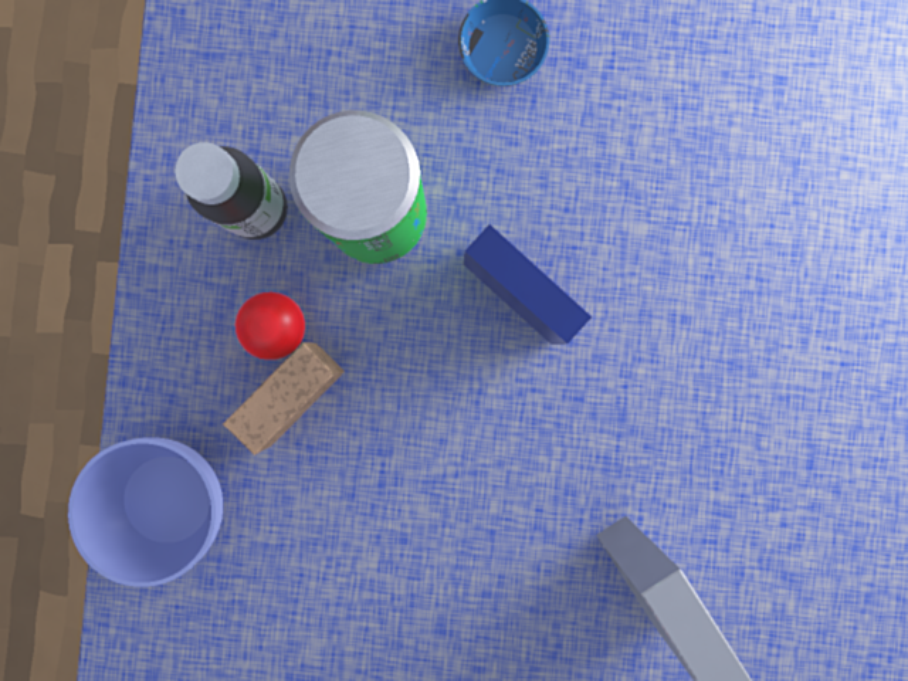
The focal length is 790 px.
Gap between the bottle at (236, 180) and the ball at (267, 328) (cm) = 3.7
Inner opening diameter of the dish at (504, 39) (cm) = 5.5
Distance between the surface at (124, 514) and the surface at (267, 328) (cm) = 15.9
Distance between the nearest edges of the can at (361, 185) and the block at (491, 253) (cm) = 3.3
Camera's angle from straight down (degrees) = 1
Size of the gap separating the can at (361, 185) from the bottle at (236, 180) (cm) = 2.6
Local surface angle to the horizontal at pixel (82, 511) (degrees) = 85
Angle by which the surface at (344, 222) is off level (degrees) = 1
